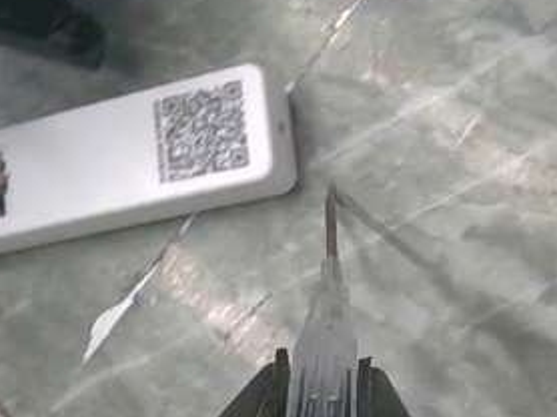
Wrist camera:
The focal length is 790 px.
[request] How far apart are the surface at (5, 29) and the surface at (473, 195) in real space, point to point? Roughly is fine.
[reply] 14 cm.
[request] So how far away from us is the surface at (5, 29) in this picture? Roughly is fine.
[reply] 23 cm.
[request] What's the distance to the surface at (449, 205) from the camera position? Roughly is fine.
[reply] 22 cm.
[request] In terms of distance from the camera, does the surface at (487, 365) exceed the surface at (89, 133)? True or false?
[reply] False.
